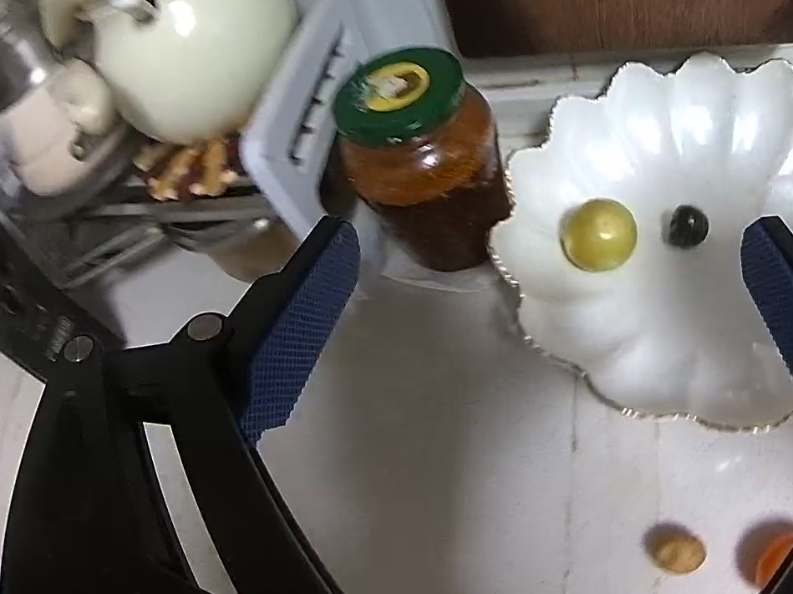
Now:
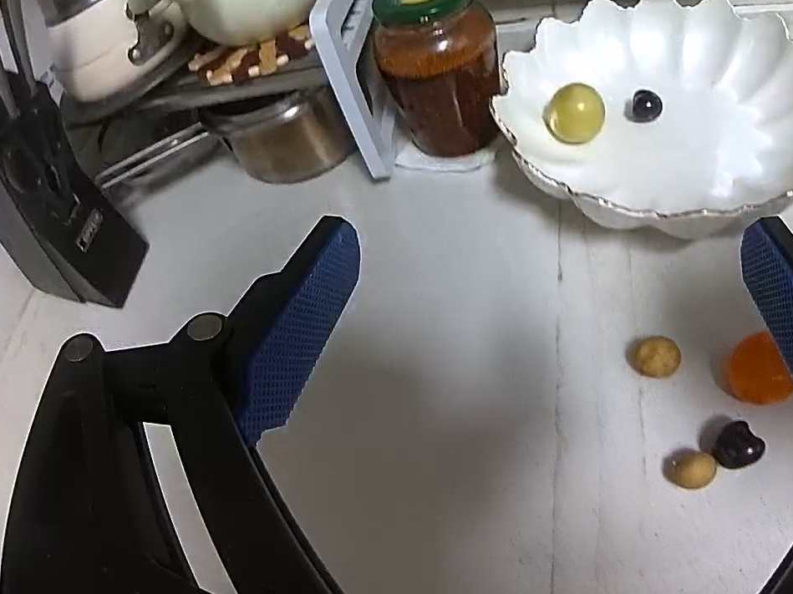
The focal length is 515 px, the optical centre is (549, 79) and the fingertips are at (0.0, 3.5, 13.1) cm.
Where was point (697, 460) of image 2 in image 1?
out of view
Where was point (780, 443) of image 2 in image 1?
out of view
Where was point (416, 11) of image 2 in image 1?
[384, 127]
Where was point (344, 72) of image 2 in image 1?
[297, 206]
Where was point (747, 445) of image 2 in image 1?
out of view
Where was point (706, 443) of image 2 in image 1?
out of view
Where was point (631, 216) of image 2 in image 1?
[658, 389]
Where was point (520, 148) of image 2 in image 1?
[525, 298]
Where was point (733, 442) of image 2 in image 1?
out of view
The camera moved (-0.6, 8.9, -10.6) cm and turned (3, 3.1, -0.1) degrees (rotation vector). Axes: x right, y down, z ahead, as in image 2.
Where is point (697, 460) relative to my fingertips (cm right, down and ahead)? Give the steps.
Same point in image 1: out of view, so can't triangulate
Depth by eye ≈ 20.4 cm
Right of the camera ≈ 7.7 cm
Down from the camera ≈ 19.7 cm
Offset = (right, down, depth) - fingertips = (7.7, 19.7, 20.4) - (0.0, 3.5, 13.1) = (7.7, 16.2, 7.3) cm
Between the fingers? no
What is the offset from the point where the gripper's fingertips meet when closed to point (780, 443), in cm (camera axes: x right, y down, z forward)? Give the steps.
Same point in image 1: out of view, so can't triangulate
Depth by eye ≈ 21.6 cm
Right of the camera ≈ 13.2 cm
Down from the camera ≈ 20.7 cm
Offset = (right, down, depth) - fingertips = (13.2, 20.7, 21.6) - (0.0, 3.5, 13.1) = (13.2, 17.2, 8.5) cm
Between the fingers? no
